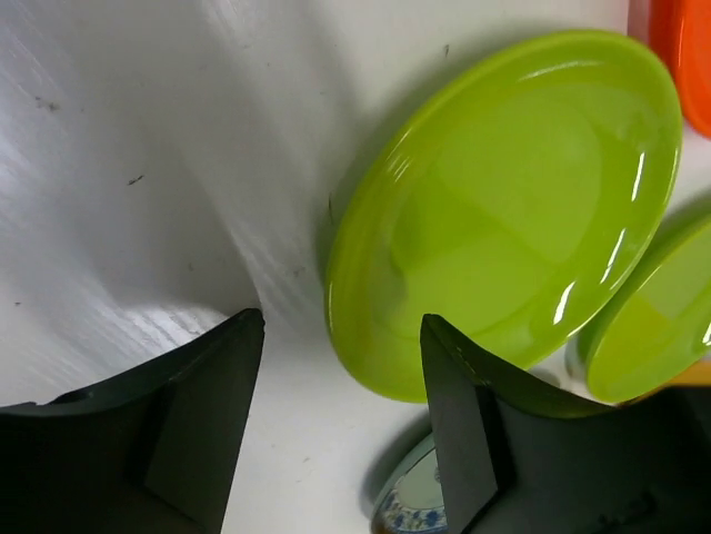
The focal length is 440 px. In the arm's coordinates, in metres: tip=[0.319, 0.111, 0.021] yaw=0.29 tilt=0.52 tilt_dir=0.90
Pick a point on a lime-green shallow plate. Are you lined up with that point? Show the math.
Lime-green shallow plate: pixel (504, 214)
Going straight down, the gripper lands at: (337, 319)
Gap right in the picture ≈ 0.071 m
Gap up in the picture ≈ 0.024 m
Picture right, in the arm's axes = (cos(yaw), sin(yaw)) = (cos(0.29), sin(0.29)) = (0.958, 0.286)
Picture up, in the arm's axes = (-sin(yaw), cos(yaw)) = (-0.286, 0.958)
Move = gap right × picture right + gap up × picture up = 0.071 × (0.958, 0.286) + 0.024 × (-0.286, 0.958) = (0.061, 0.043) m
Goal = tip + move = (0.319, 0.111) + (0.061, 0.043) = (0.380, 0.154) m
Distance to move = √(0.061² + 0.043²) = 0.075 m
Lined up (within 0.02 m)? 0.075 ≥ 0.02, so no
